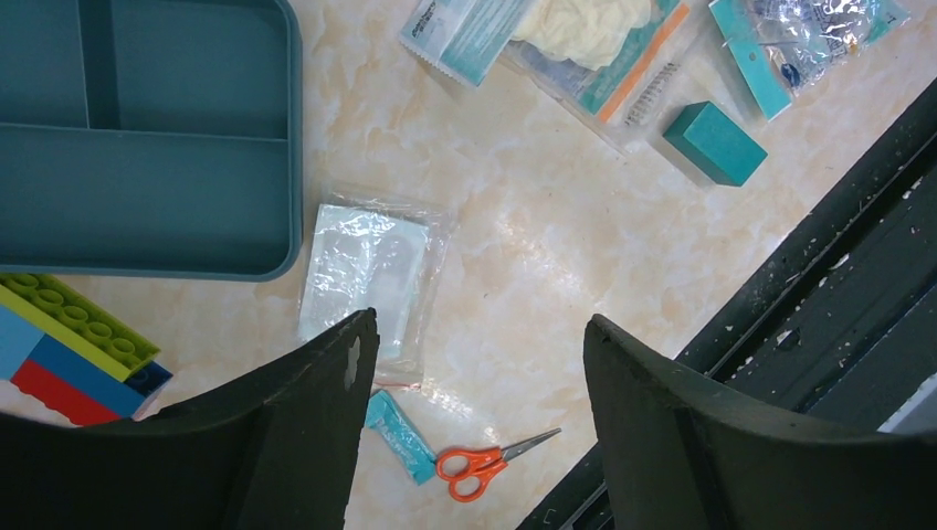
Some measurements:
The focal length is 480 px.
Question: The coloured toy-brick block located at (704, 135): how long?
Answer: 5.5 centimeters.

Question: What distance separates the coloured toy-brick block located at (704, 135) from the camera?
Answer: 27.4 centimeters.

